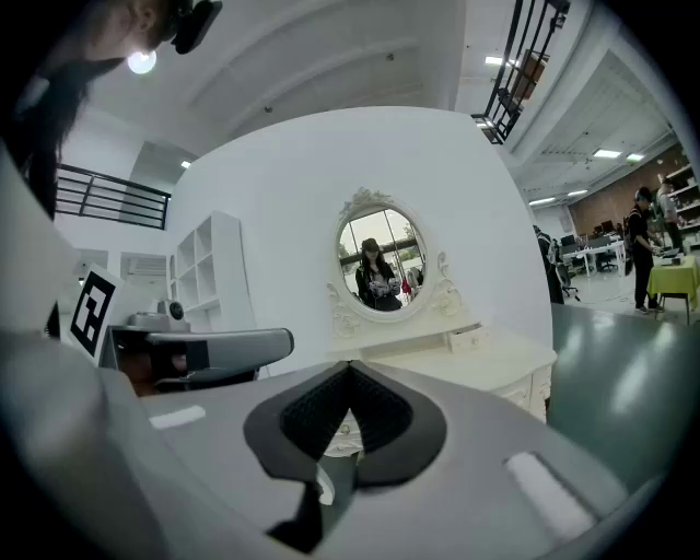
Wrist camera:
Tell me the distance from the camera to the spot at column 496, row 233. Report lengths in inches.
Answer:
26.0 inches
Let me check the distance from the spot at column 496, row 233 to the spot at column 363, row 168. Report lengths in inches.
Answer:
31.2 inches
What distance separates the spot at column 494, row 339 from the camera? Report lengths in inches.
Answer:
20.2 inches
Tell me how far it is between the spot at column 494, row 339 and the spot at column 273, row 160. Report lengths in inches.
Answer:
69.1 inches
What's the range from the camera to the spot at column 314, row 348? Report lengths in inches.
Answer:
35.8 inches
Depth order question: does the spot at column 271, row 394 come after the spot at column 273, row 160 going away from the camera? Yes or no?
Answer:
No
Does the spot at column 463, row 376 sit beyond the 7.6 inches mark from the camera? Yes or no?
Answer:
Yes
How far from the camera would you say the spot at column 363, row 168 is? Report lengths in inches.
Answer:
33.3 inches
